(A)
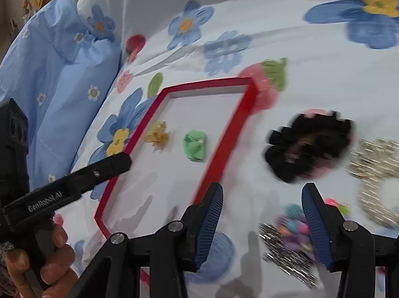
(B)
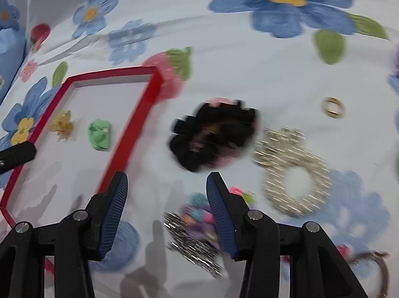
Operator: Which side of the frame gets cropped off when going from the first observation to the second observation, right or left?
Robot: left
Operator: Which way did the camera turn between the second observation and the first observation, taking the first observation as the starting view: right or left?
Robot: right
